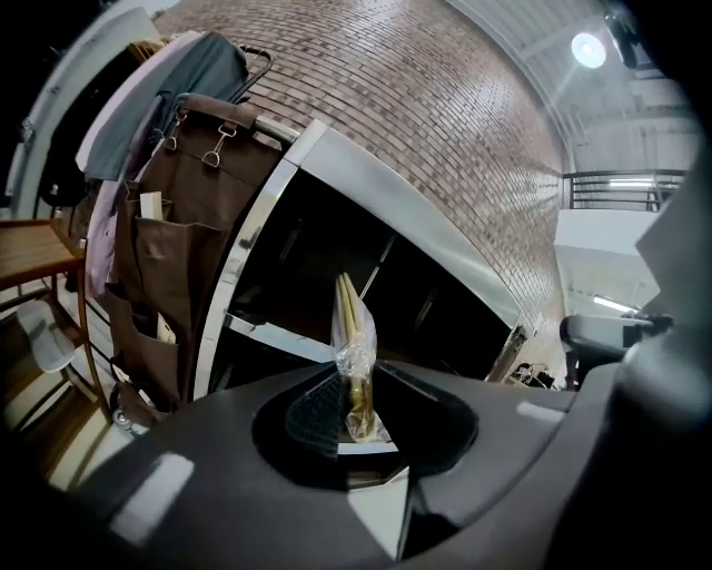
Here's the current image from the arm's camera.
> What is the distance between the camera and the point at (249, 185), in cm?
19.4cm
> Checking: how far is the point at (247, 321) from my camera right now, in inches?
9.3in
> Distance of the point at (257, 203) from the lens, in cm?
18.6cm
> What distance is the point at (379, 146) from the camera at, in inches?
27.1in
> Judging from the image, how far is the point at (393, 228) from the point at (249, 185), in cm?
21.9cm
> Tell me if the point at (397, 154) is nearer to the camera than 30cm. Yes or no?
no
